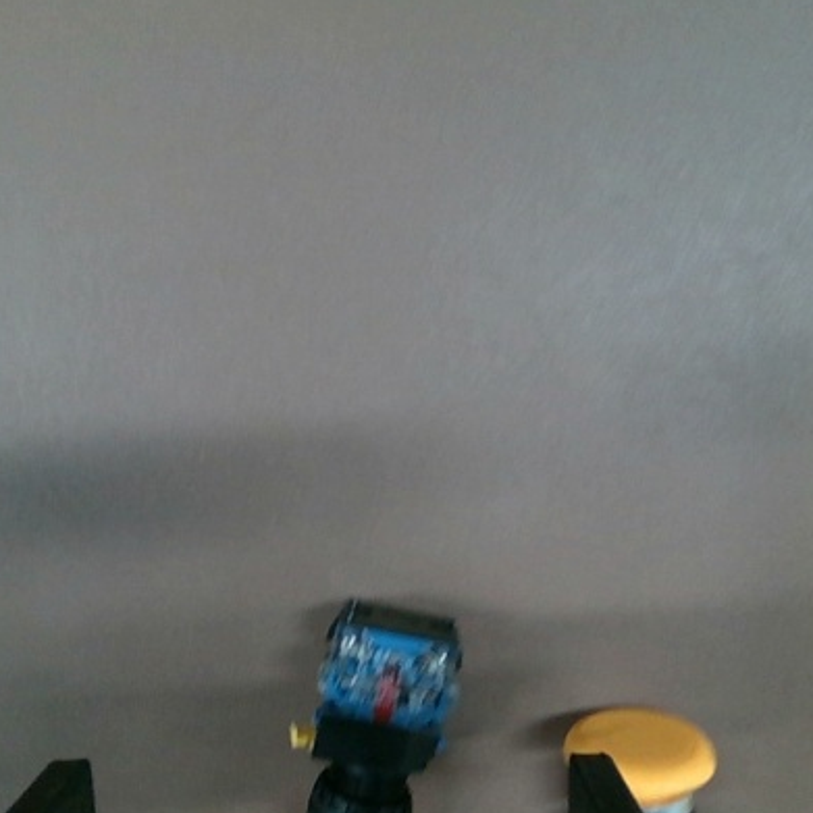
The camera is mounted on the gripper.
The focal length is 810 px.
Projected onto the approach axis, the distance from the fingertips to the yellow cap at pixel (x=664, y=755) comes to 2 inches.
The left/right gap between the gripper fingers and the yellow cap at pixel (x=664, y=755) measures 3 inches right.
